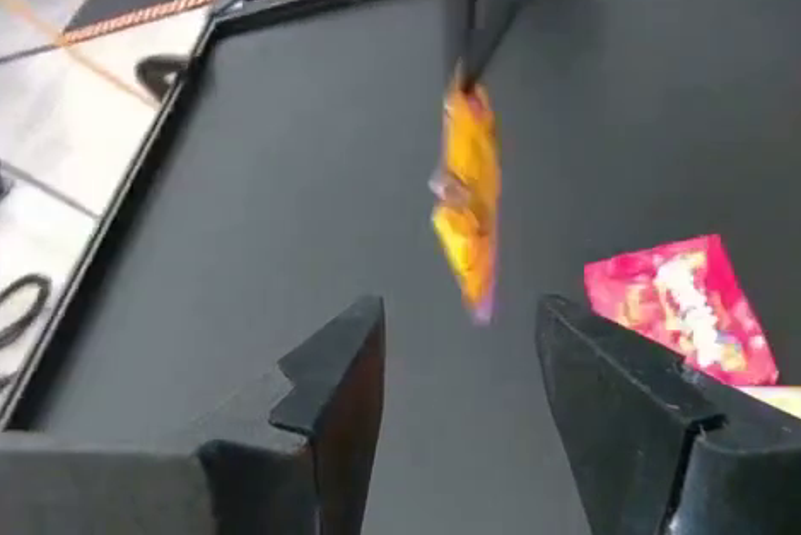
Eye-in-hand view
Using a camera frame where z increases straight out from the lens, is the z value of the yellow packet at (465, 183) larger than that of the red packet at (663, 288)? Answer in JSON. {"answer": "no"}
Suppose the yellow packet at (465, 183) gets packed so it sits right over the red packet at (663, 288). In the photo, does the yellow packet at (465, 183) move right or left? Answer in JSON. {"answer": "right"}
Sliding the red packet at (663, 288) toward the yellow packet at (465, 183)? Push it right or left, as the camera sees it? Answer in JSON. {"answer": "left"}
Suppose the red packet at (663, 288) were placed in the yellow packet at (465, 183)'s spot. Would it appear larger in the camera image than it does now? Answer in JSON. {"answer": "yes"}
